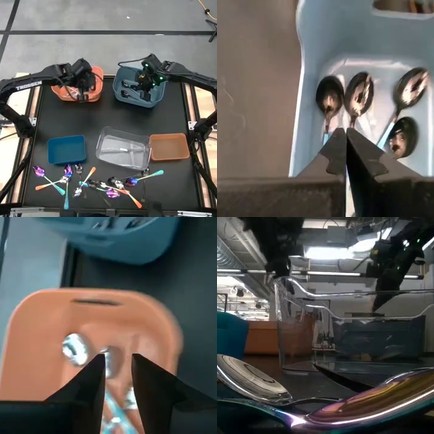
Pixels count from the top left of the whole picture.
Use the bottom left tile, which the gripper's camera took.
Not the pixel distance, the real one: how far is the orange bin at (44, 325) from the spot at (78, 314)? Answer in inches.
roughly 2.0 inches
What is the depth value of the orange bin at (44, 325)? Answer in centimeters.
roughly 26.7 centimeters
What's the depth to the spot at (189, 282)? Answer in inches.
roughly 11.3 inches
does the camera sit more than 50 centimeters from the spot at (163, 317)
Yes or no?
no
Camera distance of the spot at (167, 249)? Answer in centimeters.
roughly 30.5 centimeters
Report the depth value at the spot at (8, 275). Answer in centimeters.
roughly 152.1 centimeters
